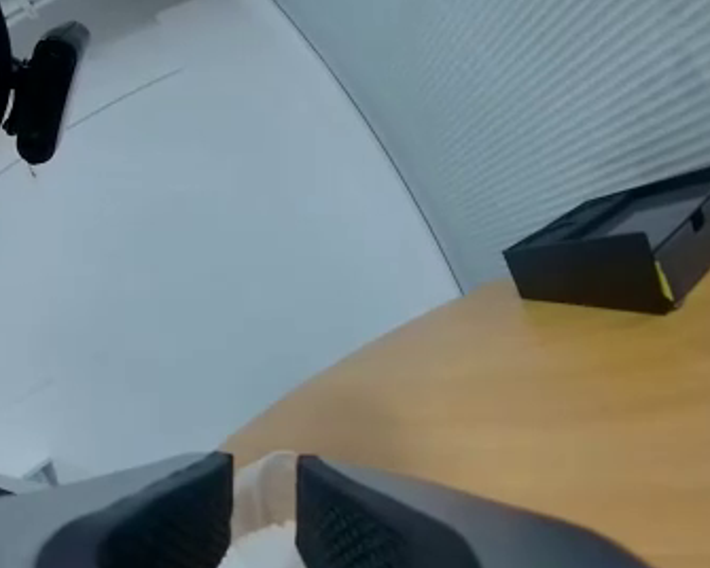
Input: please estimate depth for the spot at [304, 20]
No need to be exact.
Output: 43 in
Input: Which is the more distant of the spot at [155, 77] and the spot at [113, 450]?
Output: The spot at [155, 77]
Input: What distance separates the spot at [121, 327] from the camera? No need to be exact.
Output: 43 in
